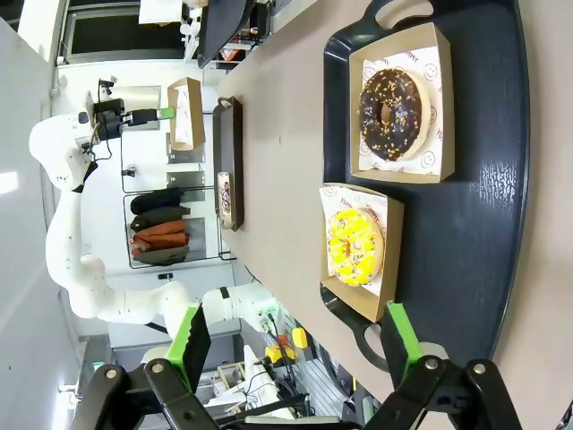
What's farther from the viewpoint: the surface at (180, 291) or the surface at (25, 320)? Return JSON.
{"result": "surface at (25, 320)"}
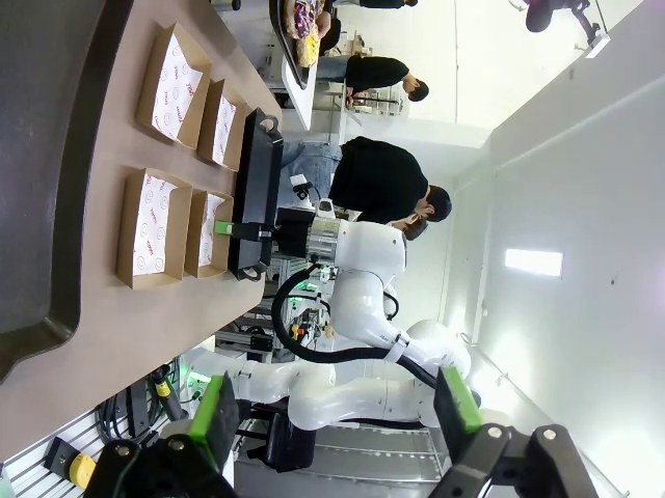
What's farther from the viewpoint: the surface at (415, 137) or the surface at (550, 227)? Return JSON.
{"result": "surface at (415, 137)"}
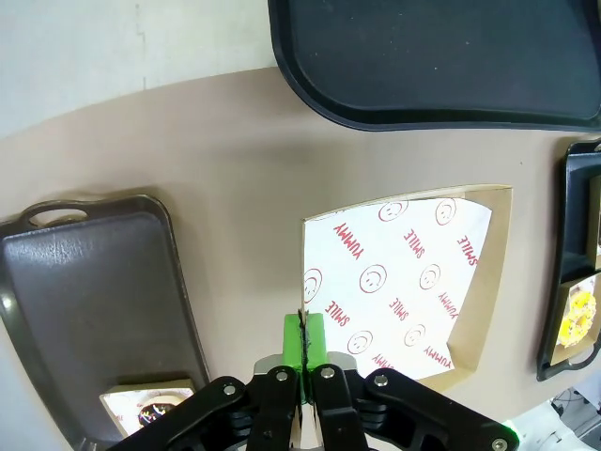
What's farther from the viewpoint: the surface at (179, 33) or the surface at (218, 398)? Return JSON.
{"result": "surface at (179, 33)"}
